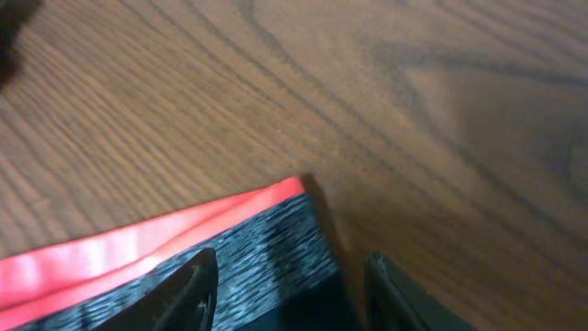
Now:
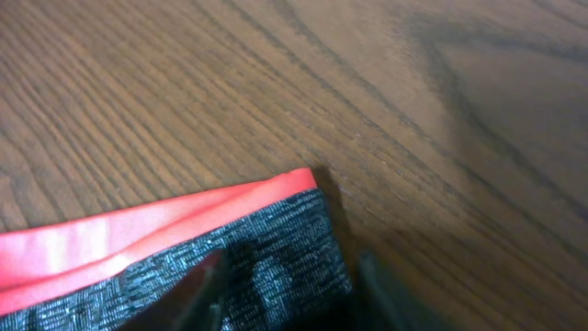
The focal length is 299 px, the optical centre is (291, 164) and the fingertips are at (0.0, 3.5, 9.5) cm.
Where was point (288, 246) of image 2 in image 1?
[284, 240]
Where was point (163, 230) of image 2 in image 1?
[183, 234]
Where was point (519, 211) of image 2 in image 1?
[468, 201]
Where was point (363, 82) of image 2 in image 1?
[340, 102]
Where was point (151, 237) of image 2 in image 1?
[174, 240]
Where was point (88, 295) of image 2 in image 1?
[127, 290]
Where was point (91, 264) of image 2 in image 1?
[127, 265]
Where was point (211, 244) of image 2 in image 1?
[222, 242]
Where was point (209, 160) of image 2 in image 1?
[215, 174]
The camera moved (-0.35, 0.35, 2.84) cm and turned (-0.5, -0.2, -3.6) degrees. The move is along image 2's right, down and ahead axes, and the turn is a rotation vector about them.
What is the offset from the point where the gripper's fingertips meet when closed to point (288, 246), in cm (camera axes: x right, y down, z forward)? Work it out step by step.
Same point in image 1: (284, 240)
Lens distortion: small
Without the rotation = (284, 240) rotated by (0.5, 0.2, 3.6) degrees = (280, 237)
Parallax in y = 237 - 246 = -9 px, too small to triangulate
Depth by eye ≈ 10.3 cm
Right of the camera = (x - centre x) × depth / focal length = (288 - 291) × 10.3 / 299 = -0.1 cm
Down from the camera = (y - centre y) × depth / focal length = (246 - 164) × 10.3 / 299 = 2.8 cm
Offset = (right, down, depth) - fingertips = (-0.1, 2.8, 10.3) - (0.0, 3.5, 9.5) = (-0.1, -0.7, 0.8) cm
If I closed now, would that point be between the fingertips? maybe
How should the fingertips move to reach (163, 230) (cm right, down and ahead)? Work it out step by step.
Same point in image 1: (183, 234)
Lens distortion: small
Without the rotation = (183, 234) rotated by (0.5, 0.2, 3.6) degrees = (180, 224)
Parallax in x = 180 - 163 = 17 px
Pixels from centre = 180 - 291 = -111 px
Depth = (focal length × move right - pixels from centre × move ahead) / parallax = (299 × (-0.35) - (-111) × 2.84) / 17 = (-104.65 - (-315.24)) / 17 = 210.59 / 17 = 12.4 cm
Right of the camera = (x - centre x) × depth / focal length = (163 - 291) × 12.4 / 299 = -5.3 cm
Down from the camera = (y - centre y) × depth / focal length = (230 - 164) × 12.4 / 299 = 2.7 cm
Offset = (right, down, depth) - fingertips = (-5.3, 2.7, 12.4) - (0.0, 3.5, 9.5) = (-5.3, -0.8, 2.9) cm
If I closed now, would that point be between the fingertips? no
